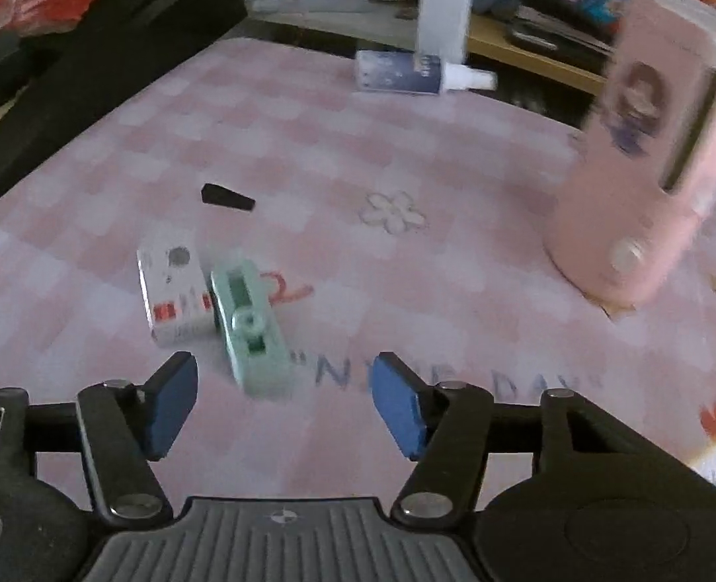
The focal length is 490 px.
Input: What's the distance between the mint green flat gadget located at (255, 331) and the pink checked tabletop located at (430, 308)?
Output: Approx. 3.6 inches
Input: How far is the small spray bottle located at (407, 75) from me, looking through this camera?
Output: Approx. 14.5 inches
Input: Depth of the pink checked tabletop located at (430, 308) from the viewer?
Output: Approx. 9.9 inches
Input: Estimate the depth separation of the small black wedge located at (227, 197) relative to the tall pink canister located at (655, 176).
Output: Approx. 3.4 inches
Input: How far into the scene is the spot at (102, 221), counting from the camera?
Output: Approx. 10.6 inches
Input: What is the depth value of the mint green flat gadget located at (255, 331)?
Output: Approx. 8.4 inches
